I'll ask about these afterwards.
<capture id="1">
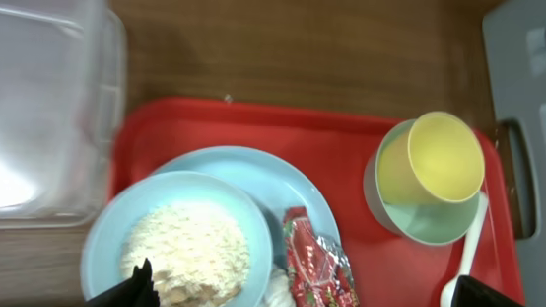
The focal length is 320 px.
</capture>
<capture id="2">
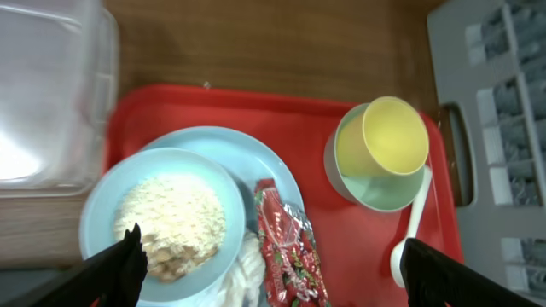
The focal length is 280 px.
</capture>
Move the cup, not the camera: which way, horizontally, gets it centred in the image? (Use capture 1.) left
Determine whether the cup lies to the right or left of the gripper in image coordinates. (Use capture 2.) right
